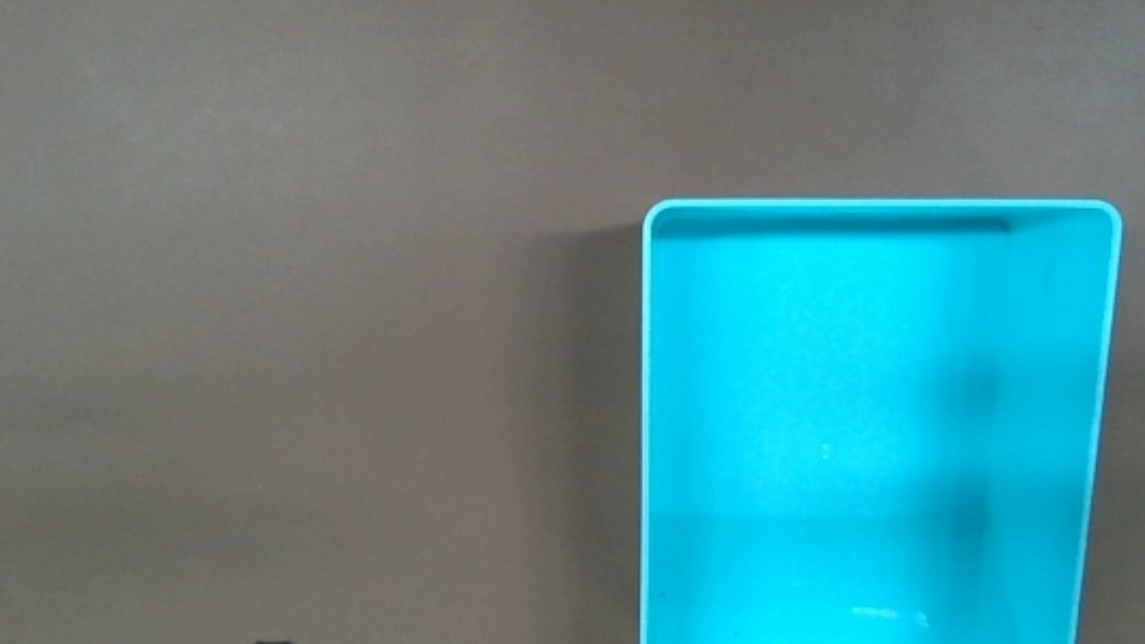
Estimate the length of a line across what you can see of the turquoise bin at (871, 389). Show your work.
Actual size ≈ 25.7 cm
Edges: (644, 481), (1093, 484)
Size in the image = √((1093 − 644)² + (484 − 481)²) = 449 px
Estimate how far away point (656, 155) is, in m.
0.507
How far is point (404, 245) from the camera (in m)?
0.522
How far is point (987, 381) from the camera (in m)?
0.527
